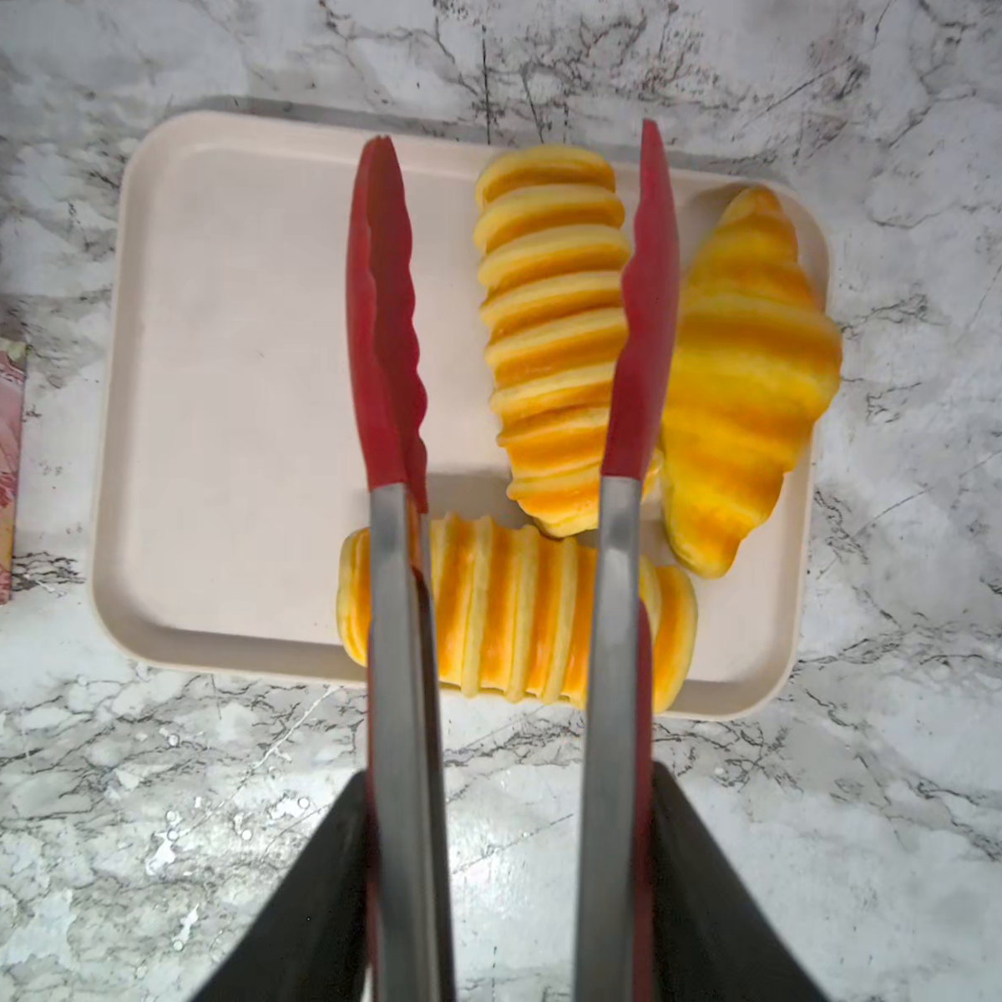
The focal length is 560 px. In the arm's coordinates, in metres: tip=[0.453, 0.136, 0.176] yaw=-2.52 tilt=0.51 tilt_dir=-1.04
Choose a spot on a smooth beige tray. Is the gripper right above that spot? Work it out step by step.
Smooth beige tray: pixel (232, 498)
Where the gripper would land: (490, 643)
Error right in the picture ≈ -0.115 m
Error up in the picture ≈ 0.051 m
Picture right, in the arm's axes = (cos(yaw), sin(yaw)) = (cos(-2.52), sin(-2.52)) = (-0.813, -0.582)
Picture up, in the arm's axes = (-sin(yaw), cos(yaw)) = (0.582, -0.813)
Move = error right × picture right + error up × picture up = -0.115 × (-0.813, -0.582) + 0.051 × (0.582, -0.813) = (0.123, 0.025) m
Target = tip + move = (0.453, 0.136) + (0.123, 0.025) = (0.576, 0.161) m
Distance to move = √(0.123² + 0.025²) = 0.126 m
Lined up (within 0.02 m)? 0.126 ≥ 0.02, so no
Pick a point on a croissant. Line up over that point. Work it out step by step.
Croissant: pixel (549, 238)
Where the gripper would land: (490, 643)
Error right in the picture ≈ 0.021 m
Error up in the picture ≈ 0.142 m
Picture right, in the arm's axes = (cos(yaw), sin(yaw)) = (cos(-2.52), sin(-2.52)) = (-0.813, -0.582)
Picture up, in the arm's axes = (-sin(yaw), cos(yaw)) = (0.582, -0.813)
Move = error right × picture right + error up × picture up = 0.021 × (-0.813, -0.582) + 0.142 × (0.582, -0.813) = (0.066, -0.128) m
Target = tip + move = (0.453, 0.136) + (0.066, -0.128) = (0.519, 0.008) m
Distance to move = √(0.066² + (-0.128)²) = 0.144 m
Already lined up (within 0.02 m)? 0.144 ≥ 0.02, so no
